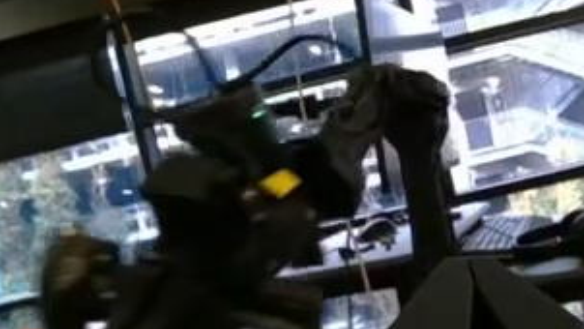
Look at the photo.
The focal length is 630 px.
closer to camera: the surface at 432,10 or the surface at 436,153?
the surface at 436,153
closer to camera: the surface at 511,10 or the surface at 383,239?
the surface at 383,239
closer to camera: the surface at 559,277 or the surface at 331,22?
the surface at 559,277
